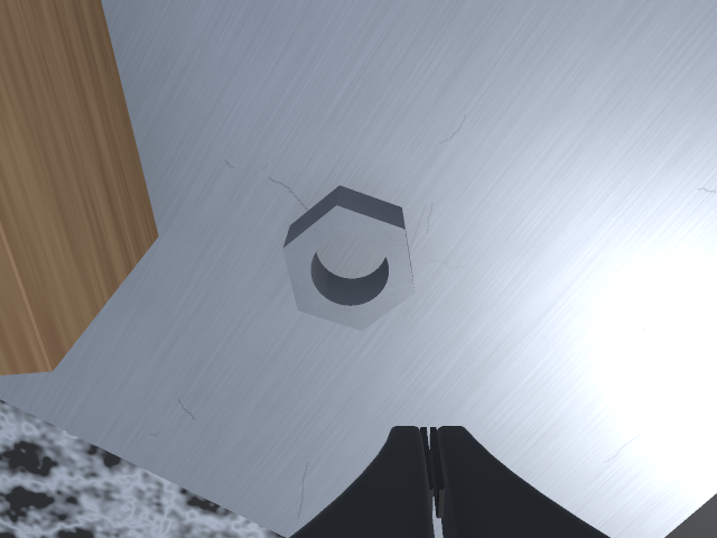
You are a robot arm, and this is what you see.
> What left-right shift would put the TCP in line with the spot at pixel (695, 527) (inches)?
5 in to the right
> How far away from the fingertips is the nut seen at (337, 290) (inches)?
4 in
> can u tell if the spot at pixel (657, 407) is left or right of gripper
right
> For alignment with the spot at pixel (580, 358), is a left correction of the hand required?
no
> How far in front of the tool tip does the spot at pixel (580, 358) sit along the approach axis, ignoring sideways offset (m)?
0.11 m
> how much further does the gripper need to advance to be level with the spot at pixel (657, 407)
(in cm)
11 cm
